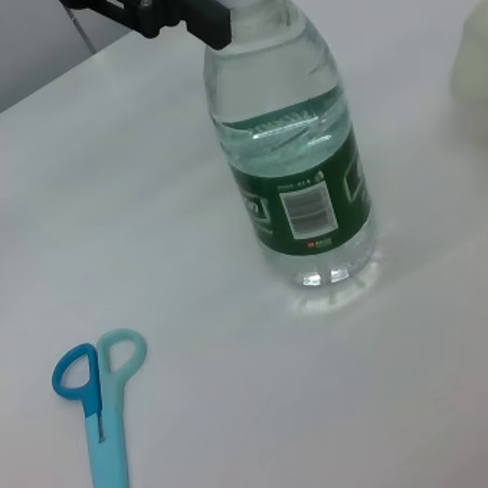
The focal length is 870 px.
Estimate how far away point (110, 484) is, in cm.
39.9
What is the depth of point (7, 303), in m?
0.565
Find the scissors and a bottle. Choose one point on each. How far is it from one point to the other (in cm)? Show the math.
Scissors: at (98, 396), depth ~ 44.7 cm
Bottle: at (274, 91), depth ~ 36.3 cm
Offset in the image plane ~ 17.0 cm
Depth offset = 44.7 - 36.3 = 8.4 cm
Total distance = sqrt(offset in the image plane**2 + depth offset**2) = sqrt(17.0**2 + 8.4**2) = 19.0 cm
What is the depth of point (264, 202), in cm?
39.9
